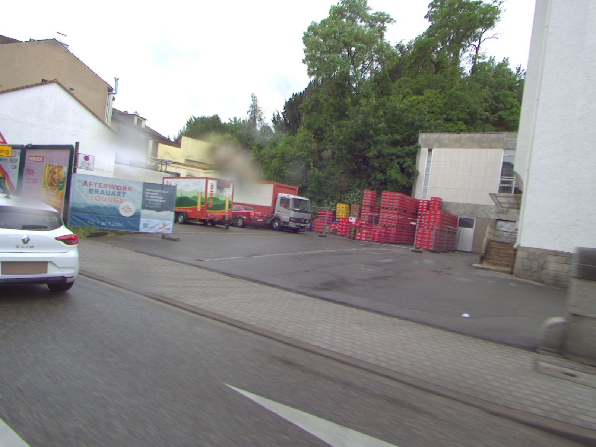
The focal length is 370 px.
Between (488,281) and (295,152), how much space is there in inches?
1224

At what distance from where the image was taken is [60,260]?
535cm

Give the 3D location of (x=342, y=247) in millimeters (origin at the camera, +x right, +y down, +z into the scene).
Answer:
(2406, 1262, 19497)

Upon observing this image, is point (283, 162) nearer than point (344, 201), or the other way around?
point (344, 201)

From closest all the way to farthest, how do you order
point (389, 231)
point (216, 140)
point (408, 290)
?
point (408, 290), point (389, 231), point (216, 140)

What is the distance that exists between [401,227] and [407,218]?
4.75ft

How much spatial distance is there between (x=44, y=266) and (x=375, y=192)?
31.8 meters

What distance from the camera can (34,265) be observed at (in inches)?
200

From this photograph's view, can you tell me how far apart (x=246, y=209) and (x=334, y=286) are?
16.0 metres

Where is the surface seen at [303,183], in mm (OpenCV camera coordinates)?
(648, -4255, 40785)

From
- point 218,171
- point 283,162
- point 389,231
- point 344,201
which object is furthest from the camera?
point 218,171

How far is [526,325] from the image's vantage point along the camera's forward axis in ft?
22.1

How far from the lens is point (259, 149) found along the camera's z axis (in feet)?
174

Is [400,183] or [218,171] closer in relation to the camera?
[400,183]

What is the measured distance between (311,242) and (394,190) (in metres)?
19.9

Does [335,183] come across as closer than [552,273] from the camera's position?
No

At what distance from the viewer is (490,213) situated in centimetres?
3297

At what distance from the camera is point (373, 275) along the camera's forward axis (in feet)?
36.2

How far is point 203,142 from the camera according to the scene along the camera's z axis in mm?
58045

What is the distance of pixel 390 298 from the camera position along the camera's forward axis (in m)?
8.16

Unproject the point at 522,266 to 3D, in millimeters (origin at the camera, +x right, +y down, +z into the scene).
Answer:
(8889, 1633, 14042)

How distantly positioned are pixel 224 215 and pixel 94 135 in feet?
66.4

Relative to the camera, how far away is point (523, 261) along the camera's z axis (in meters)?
14.1
